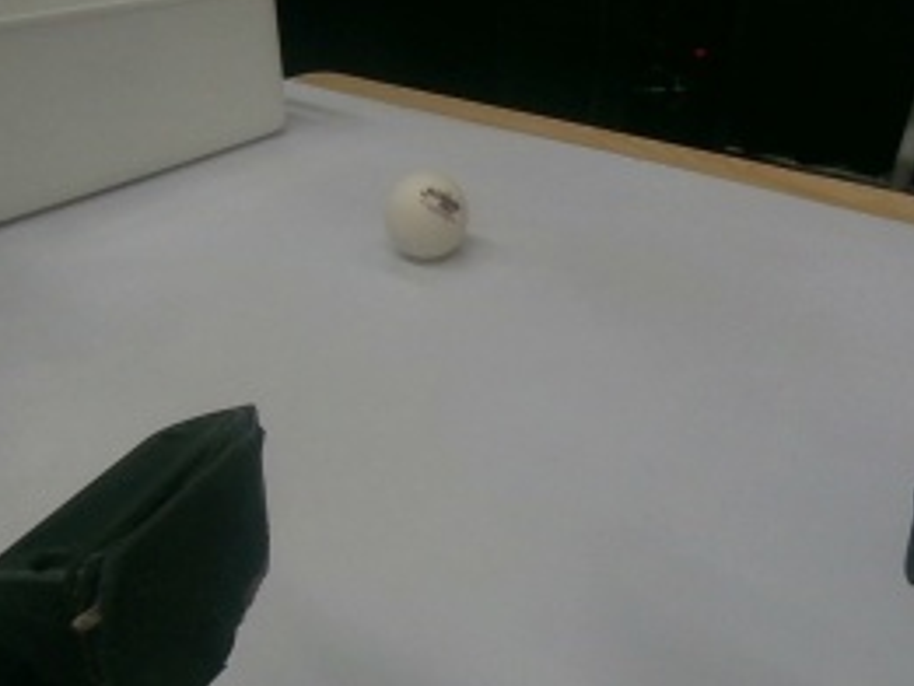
1. camera to the ball distance pls
Answer in centimeters. Number only.
34.5
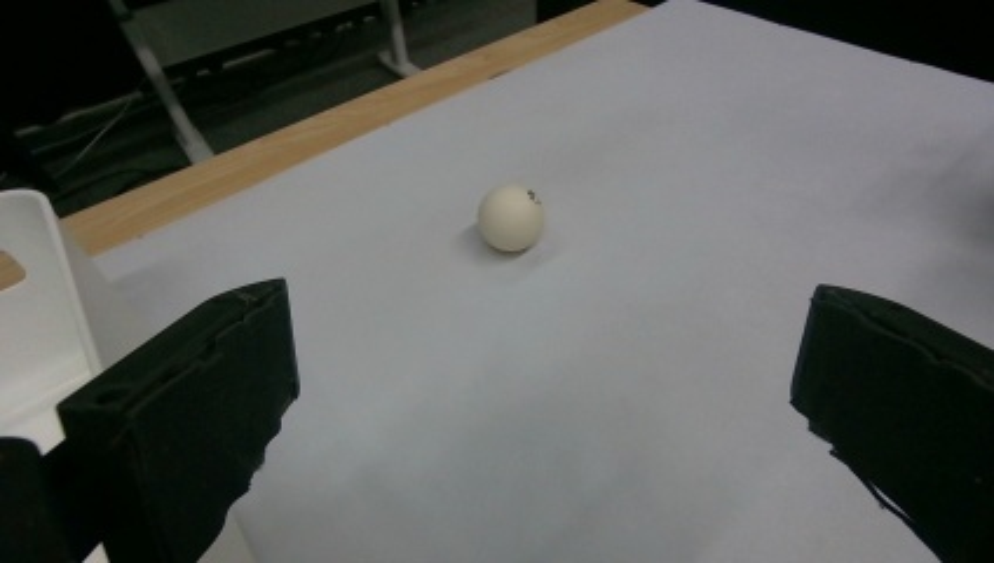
2. camera to the tray distance pls
Answer in centimeters. Number only.
24.7
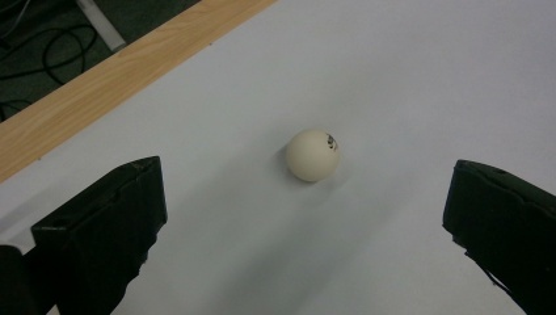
3. camera to the small white ball distance pls
Answer in centimeters. Number only.
20.2
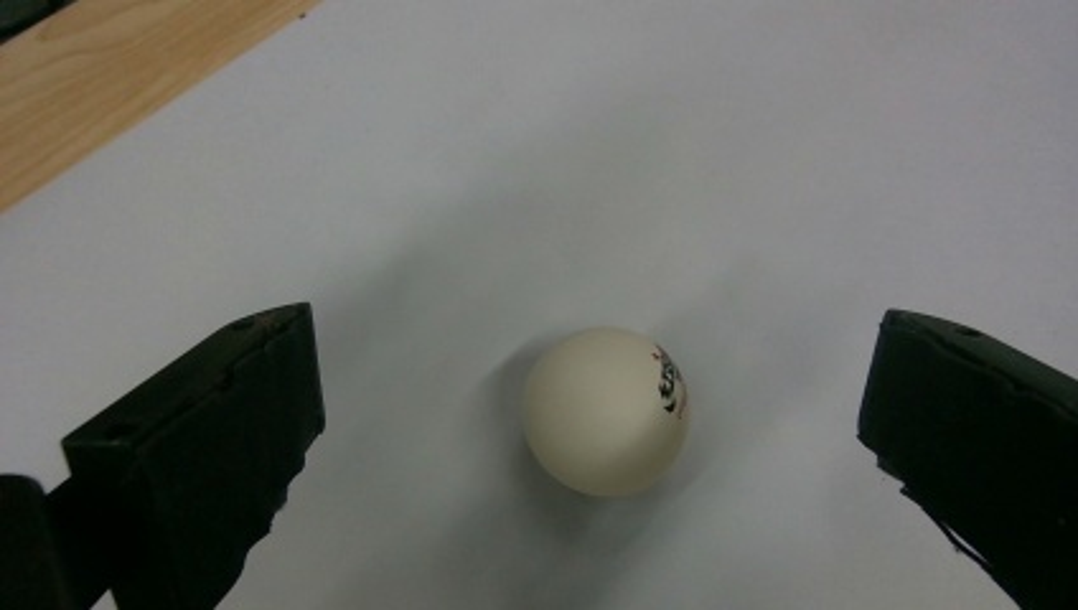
4. camera to the table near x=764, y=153 distance pls
Answer in centimeters. Number only.
17.8
